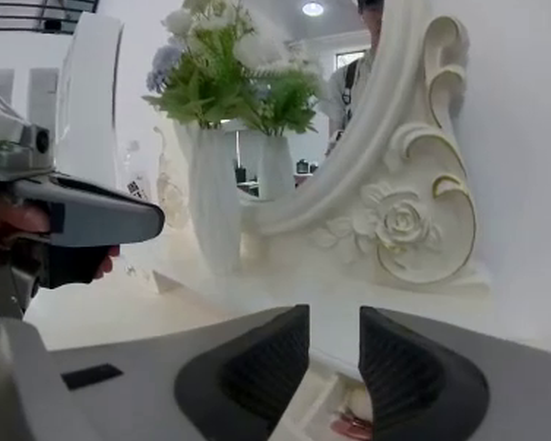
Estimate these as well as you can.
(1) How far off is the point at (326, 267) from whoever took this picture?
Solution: about 31.1 cm
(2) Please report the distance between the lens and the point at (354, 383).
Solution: about 18.7 cm
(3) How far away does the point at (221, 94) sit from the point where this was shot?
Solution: about 25.1 cm
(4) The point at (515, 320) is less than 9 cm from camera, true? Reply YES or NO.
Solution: NO
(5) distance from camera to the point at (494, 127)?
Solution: about 14.3 cm
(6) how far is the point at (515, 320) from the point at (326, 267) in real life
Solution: about 27.3 cm
